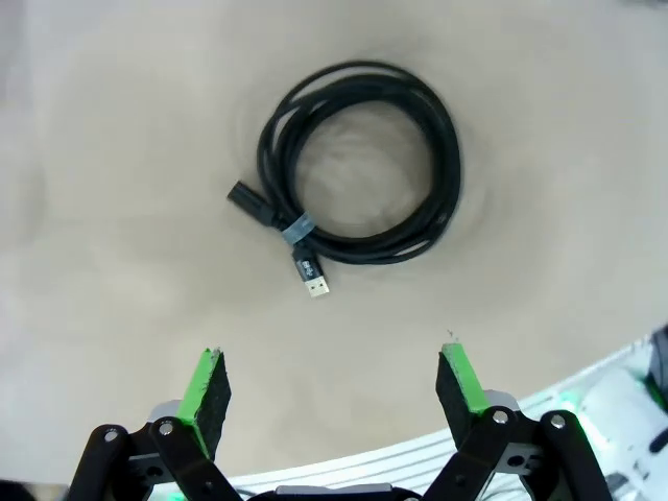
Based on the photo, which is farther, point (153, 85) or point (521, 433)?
point (153, 85)

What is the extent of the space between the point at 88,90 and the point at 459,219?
281mm

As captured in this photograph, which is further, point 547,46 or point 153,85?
point 547,46

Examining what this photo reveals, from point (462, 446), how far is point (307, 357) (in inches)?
7.65

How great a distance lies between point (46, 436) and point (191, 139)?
1.057 ft

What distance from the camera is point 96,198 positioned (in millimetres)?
225

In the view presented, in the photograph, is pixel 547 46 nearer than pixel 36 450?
Yes

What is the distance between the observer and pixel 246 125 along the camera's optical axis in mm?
228

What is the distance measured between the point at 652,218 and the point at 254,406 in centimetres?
41.5

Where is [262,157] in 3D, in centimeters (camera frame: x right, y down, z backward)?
(-4.2, -5.9, -21.6)

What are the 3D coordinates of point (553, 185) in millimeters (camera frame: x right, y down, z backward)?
(175, -57, -261)

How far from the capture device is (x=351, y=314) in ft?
0.872

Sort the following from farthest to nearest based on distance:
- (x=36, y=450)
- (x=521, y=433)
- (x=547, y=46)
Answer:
(x=36, y=450), (x=547, y=46), (x=521, y=433)

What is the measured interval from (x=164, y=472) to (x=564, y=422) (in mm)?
115

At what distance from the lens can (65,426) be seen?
0.265 m

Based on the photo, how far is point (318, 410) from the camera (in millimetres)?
283

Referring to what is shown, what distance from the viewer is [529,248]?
0.271 meters

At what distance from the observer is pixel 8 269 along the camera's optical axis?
0.226m

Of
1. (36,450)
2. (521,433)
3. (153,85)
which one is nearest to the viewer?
(521,433)

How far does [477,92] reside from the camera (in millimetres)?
238

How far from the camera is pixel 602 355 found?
311 millimetres

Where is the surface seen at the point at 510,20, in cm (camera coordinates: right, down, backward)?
(13.6, -18.1, -22.6)

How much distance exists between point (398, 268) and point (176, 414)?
0.189 meters
